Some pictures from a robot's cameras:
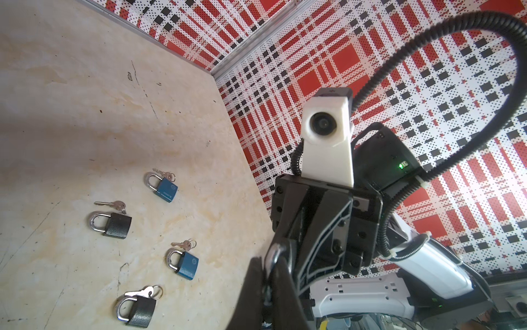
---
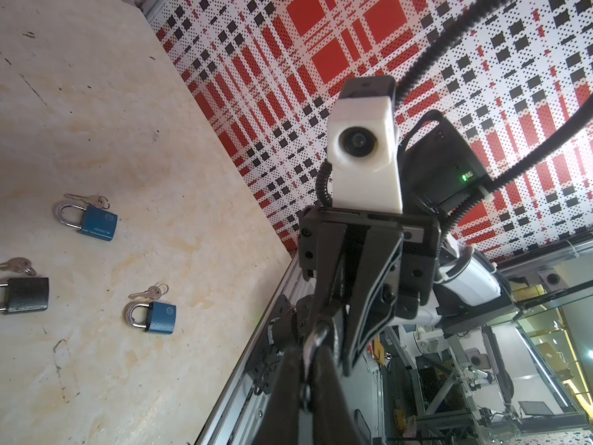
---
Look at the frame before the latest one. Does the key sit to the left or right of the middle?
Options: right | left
left
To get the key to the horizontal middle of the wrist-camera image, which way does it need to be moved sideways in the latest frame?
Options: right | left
right
